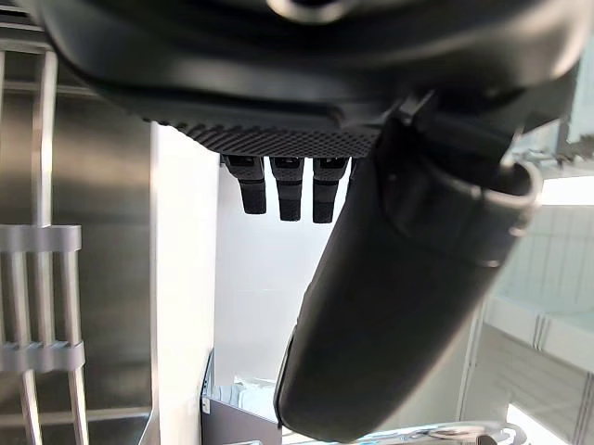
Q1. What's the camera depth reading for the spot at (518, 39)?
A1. 3.9 cm

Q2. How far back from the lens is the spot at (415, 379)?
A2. 6.3 cm

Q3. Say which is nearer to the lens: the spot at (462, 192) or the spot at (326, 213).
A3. The spot at (462, 192)

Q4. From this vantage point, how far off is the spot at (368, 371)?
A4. 6.5 cm

